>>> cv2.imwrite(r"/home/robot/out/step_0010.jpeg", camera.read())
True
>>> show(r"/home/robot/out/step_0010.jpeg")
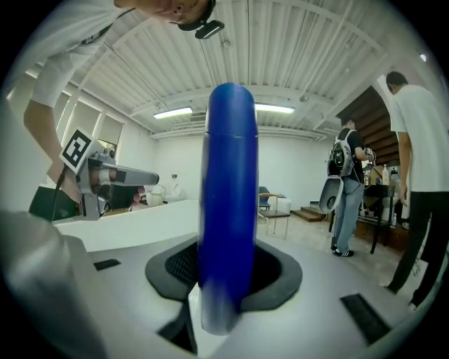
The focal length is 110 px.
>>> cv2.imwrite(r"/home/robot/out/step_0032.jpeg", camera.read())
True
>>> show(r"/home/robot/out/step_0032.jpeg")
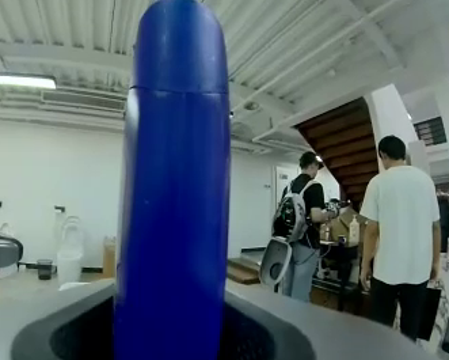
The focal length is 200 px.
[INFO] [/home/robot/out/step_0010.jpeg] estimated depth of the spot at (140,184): 0.15 m
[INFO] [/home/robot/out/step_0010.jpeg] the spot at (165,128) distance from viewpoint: 3.52 m
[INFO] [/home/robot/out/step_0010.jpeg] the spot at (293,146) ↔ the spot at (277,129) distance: 0.92 m
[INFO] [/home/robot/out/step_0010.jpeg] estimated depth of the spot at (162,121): 3.04 m
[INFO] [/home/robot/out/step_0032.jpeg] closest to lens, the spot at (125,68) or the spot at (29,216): The spot at (125,68)
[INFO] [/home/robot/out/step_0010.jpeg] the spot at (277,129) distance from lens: 2.78 m
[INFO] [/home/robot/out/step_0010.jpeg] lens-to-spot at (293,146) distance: 3.13 m
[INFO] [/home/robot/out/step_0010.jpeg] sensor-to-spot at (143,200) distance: 3.27 m
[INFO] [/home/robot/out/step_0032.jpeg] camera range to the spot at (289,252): 1.75 m
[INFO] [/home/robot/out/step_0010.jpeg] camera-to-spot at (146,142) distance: 3.27 m
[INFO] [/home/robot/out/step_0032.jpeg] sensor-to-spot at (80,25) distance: 1.35 m
